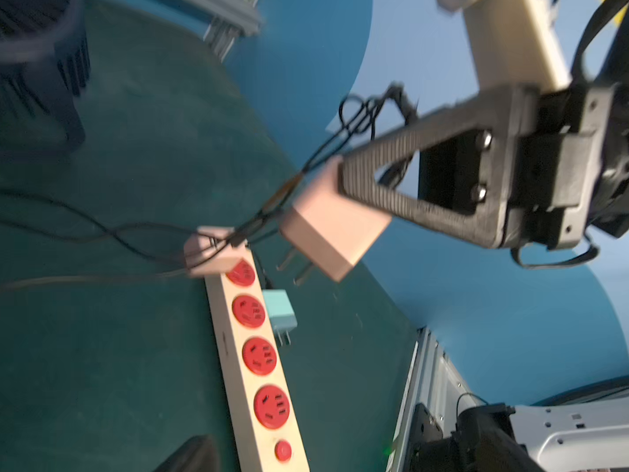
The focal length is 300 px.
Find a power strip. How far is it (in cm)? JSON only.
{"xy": [258, 361], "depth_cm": 27.1}
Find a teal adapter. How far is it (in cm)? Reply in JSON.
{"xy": [280, 314], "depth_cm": 32.6}
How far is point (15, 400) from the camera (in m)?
0.17
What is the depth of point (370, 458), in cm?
36.3
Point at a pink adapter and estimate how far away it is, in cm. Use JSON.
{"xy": [332, 229], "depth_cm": 12.5}
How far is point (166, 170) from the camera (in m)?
0.33
